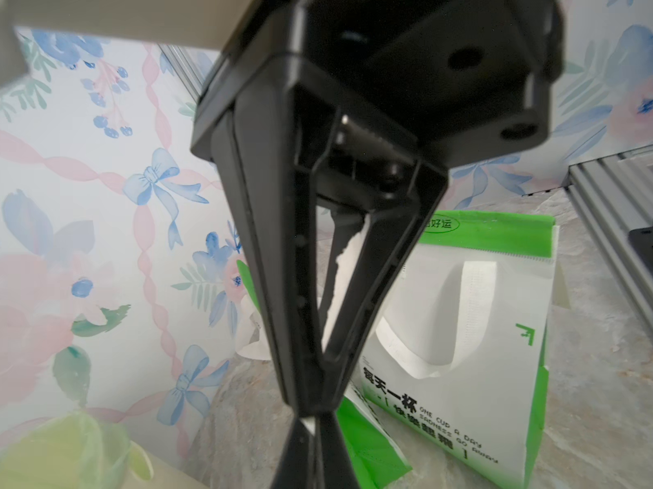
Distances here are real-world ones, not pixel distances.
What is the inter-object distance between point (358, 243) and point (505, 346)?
0.710 ft

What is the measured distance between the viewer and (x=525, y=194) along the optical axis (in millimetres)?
664

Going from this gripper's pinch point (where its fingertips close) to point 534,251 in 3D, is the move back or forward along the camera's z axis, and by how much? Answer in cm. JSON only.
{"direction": "forward", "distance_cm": 12.4}

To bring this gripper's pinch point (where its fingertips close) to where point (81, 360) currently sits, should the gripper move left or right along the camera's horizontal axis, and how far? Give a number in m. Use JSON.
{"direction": "left", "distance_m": 0.386}

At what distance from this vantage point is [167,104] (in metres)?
0.612

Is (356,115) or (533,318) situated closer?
(356,115)

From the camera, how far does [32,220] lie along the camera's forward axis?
393mm

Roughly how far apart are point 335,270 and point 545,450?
15.40 inches

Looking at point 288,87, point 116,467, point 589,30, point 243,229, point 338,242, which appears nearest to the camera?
point 288,87

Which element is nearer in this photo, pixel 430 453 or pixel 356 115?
pixel 356 115

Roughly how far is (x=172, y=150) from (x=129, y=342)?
385mm

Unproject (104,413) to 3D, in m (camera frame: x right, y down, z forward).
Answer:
(-0.365, 0.259, 0.430)

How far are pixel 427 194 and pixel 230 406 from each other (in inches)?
23.91

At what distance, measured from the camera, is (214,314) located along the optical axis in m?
0.636

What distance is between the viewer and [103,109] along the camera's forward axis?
498 millimetres

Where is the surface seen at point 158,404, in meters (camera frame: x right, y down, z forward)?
(-0.318, 0.283, 0.501)

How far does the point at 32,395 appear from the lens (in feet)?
1.196

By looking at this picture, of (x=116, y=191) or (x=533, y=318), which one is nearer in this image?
(x=533, y=318)

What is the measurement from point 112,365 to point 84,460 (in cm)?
31.3

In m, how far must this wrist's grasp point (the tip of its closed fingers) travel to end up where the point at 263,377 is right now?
0.526

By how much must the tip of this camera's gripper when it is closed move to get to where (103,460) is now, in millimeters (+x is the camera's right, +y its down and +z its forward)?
(-158, 94, 94)

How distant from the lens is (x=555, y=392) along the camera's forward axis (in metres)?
0.351

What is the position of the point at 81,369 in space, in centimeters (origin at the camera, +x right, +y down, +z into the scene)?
(-38.8, 18.6, 41.3)

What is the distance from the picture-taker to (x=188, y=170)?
63.5 cm

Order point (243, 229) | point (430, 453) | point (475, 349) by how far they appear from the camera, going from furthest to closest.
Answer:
point (430, 453), point (475, 349), point (243, 229)

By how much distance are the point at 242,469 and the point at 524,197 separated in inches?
28.94

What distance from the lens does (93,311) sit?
17.27 inches
